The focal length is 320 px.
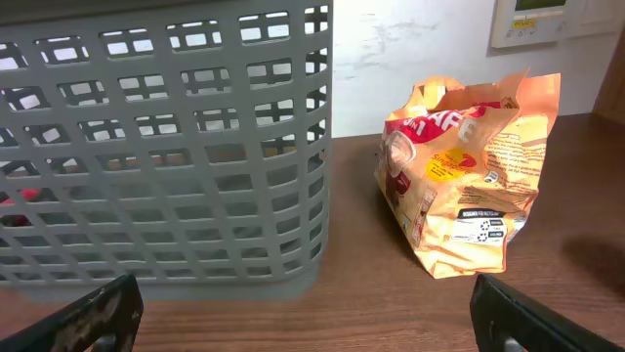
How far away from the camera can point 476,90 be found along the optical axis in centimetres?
29.5

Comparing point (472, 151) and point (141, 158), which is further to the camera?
point (472, 151)

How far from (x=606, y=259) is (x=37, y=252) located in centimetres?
51.2

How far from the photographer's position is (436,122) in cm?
31.1

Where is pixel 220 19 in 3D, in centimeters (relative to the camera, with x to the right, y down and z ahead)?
(-4.3, -7.5, 15.1)

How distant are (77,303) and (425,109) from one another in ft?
1.20

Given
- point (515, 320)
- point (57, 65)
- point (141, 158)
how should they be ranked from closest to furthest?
point (515, 320) < point (57, 65) < point (141, 158)

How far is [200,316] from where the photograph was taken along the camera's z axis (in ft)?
0.94

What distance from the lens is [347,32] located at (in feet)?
1.75

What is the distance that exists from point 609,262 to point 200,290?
38.7cm

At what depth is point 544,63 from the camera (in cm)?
56.7

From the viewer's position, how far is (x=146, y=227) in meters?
0.23

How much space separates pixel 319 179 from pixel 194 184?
88 millimetres

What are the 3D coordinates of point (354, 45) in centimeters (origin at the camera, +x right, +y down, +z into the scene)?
(7.6, -22.2, 54.2)

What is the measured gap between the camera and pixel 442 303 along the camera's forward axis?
10.89 inches

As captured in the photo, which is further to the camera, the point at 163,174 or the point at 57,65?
the point at 163,174

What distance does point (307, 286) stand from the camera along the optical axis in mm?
300

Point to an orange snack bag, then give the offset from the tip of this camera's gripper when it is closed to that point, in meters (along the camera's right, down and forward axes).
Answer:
(464, 186), offset (0.132, -0.025, 0.175)
